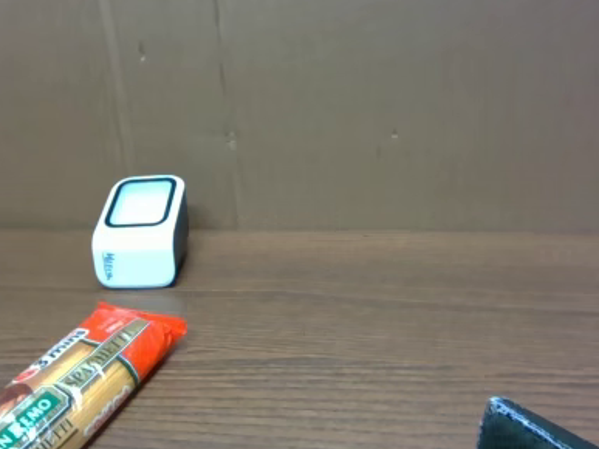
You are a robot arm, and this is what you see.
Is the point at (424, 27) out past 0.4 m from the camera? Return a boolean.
True
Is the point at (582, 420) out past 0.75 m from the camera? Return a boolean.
False
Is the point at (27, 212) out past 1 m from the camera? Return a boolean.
False
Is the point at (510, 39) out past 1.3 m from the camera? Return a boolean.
False
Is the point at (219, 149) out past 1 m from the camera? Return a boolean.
False
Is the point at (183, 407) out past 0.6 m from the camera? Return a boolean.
False
